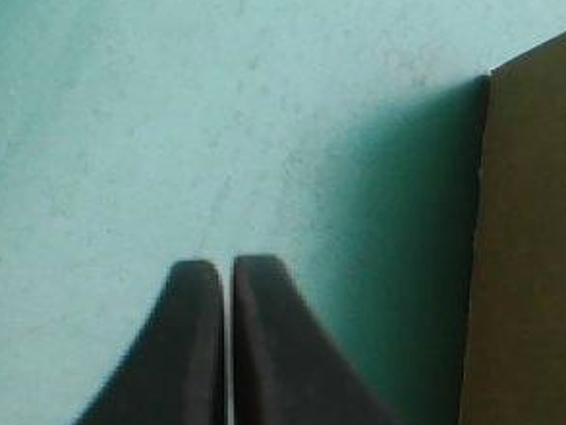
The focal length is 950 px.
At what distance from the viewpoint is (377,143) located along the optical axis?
1.172 feet

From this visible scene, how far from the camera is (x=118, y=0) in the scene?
0.314m

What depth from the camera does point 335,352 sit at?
9.6cm

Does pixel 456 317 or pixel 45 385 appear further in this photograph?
pixel 456 317

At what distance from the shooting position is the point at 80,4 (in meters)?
0.307

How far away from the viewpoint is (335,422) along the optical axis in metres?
0.083

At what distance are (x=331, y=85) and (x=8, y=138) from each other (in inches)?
4.84

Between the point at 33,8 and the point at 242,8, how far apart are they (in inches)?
3.05

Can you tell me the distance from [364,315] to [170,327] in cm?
24.6

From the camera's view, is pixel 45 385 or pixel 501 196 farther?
pixel 501 196

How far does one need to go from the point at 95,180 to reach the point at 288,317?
0.207 meters

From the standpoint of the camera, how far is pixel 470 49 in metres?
0.390

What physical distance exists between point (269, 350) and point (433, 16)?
30.9cm

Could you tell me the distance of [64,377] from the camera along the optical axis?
284 millimetres

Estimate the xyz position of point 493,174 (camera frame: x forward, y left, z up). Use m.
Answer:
(0.367, -0.079, 0.015)

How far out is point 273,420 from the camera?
84mm

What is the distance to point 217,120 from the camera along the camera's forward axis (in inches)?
12.78

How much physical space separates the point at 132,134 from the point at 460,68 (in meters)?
0.147

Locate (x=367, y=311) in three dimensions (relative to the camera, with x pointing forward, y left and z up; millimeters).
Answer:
(341, -29, -34)

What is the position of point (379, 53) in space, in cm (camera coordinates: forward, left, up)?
(36.6, -3.7, 6.1)
